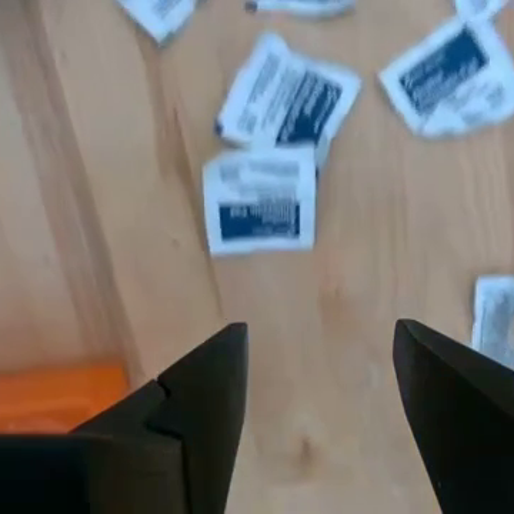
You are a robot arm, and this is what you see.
### Turned a quarter turn clockwise, would the white sachet at <459, 87> sit above the packet at <259, 180> in the picture? Format: JSON
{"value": "no"}

### Of the two ends of the x-interval covering the packet at <259, 180> and the white sachet at <459, 87>, which, right or left, is set by the packet at <259, 180>? Format: JSON
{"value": "left"}

### If y counts upward from the bottom of the image, does min(y of the white sachet at <459, 87>, y of the packet at <259, 180>) equal the y of the white sachet at <459, 87>? Format: JSON
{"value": "no"}

